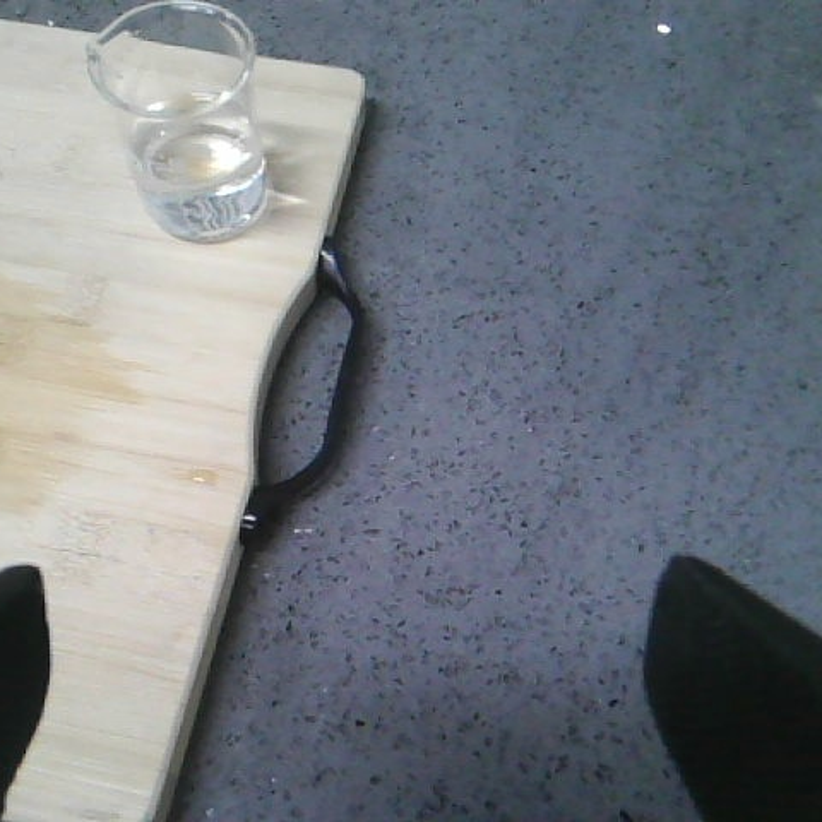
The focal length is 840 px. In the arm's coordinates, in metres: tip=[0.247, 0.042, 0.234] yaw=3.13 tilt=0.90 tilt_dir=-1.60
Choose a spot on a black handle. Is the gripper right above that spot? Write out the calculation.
Black handle: at (271, 497)
Where the gripper would land: (361, 756)
Gap right in the picture: about -0.025 m
Gap up in the picture: about 0.069 m
Picture right, in the arm's axes = (cos(yaw), sin(yaw)) = (cos(3.13), sin(3.13)) = (-1.000, 0.012)
Picture up, in the arm's axes = (-sin(yaw), cos(yaw)) = (-0.012, -1.000)
Move = gap right * picture right + gap up * picture up = -0.025 * (-1.000, 0.012) + 0.069 * (-0.012, -1.000) = (0.024, -0.069) m
Target = tip + move = (0.247, 0.042) + (0.024, -0.069) = (0.271, -0.027) m
Distance to move = sqrt(0.024^2 + (-0.069)^2) = 0.073 m
Lined up (within 0.02 m)? 0.073 >= 0.02, so no
